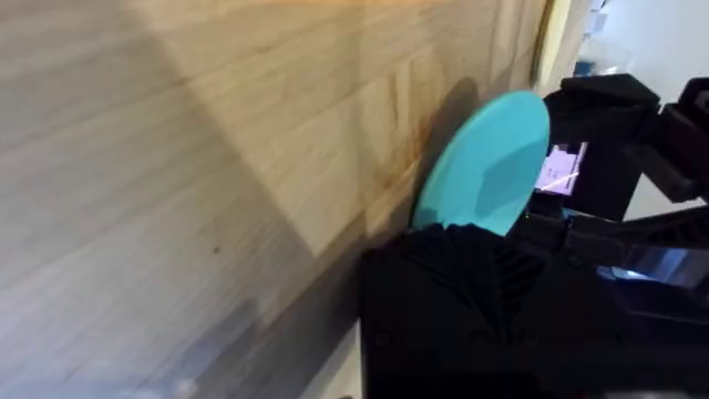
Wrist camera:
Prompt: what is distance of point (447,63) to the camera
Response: 180 mm.

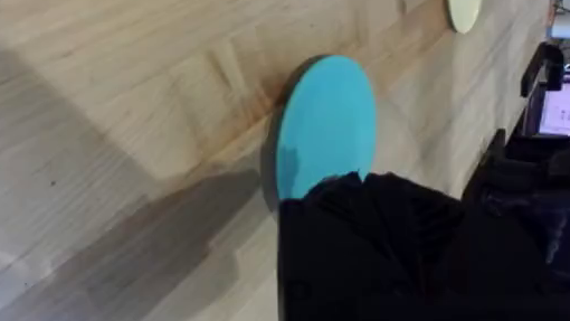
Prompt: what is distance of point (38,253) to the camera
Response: 135 mm.

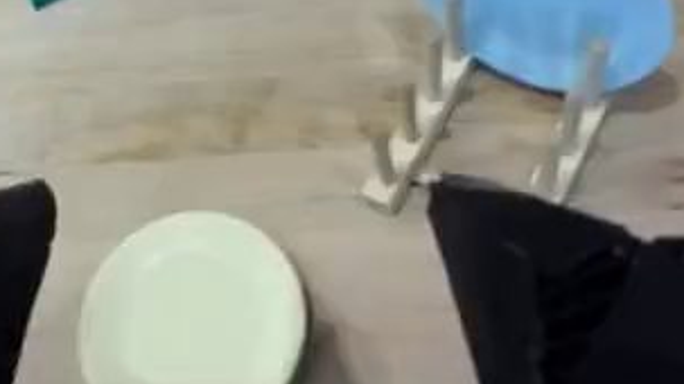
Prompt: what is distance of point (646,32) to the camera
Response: 359 mm.

